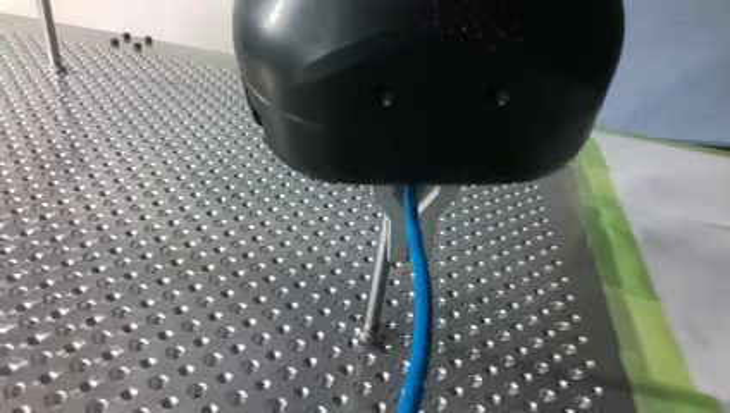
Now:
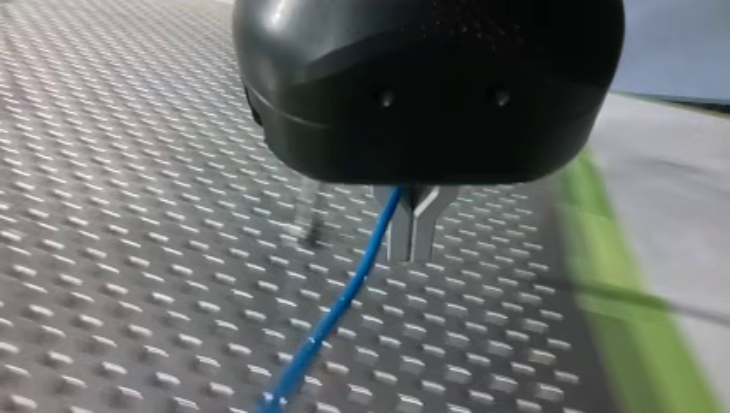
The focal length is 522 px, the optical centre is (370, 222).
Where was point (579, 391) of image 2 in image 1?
out of view
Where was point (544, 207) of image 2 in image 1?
[589, 291]
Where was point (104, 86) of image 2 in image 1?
[172, 174]
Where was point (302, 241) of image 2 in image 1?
[365, 345]
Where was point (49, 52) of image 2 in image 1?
[118, 136]
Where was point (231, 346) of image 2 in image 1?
out of view
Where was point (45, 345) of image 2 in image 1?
out of view
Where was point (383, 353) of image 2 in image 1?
out of view
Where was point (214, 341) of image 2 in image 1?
out of view
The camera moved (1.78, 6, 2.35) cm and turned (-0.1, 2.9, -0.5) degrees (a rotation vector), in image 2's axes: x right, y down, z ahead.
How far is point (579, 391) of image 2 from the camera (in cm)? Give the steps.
Match in image 1: out of view, so can't triangulate
Estimated depth ≈ 22.5 cm
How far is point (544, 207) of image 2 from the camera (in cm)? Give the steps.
Match in image 1: (589, 291)
Lens distortion: small
With the camera's turn undone = (589, 291) rotated by (0.1, -2.9, 0.5) degrees = (558, 290)
Disparity in y = 290 - 207 = 83 px
Pixels from centre = 290 - 222 = 68 px
Depth = (focal length * move down - pixels from centre * move ahead) / disparity = (522 * 6 - 68 * 2.35) / 83 = (3132 - 159.8) / 83 = 2972.2 / 83 = 35.8 cm
